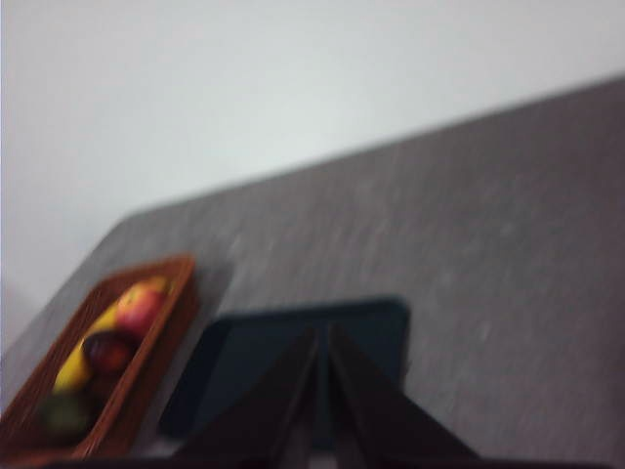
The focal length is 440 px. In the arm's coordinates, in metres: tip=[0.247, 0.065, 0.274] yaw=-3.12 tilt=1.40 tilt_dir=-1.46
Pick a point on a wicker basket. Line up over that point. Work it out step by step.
Wicker basket: at (111, 435)
Spot straight below the gripper: below the image
Offset right in the image ≈ -0.342 m
Offset up in the image ≈ 0.184 m
Image right, in the arm's axes = (cos(yaw), sin(yaw)) = (cos(-3.12), sin(-3.12)) = (-1.000, -0.022)
Image up, in the arm's axes = (-sin(yaw), cos(yaw)) = (0.022, -1.000)
Move = offset right × image right + offset up × image up = -0.342 × (-1.000, -0.022) + 0.184 × (0.022, -1.000) = (0.346, -0.176) m
New position = tip + move = (0.247, 0.065) + (0.346, -0.176) = (0.593, -0.111) m
Distance to move = √(0.346² + (-0.176)²) = 0.388 m
Lined up before the move (within 0.02 m)? 0.388 ≥ 0.02, so no
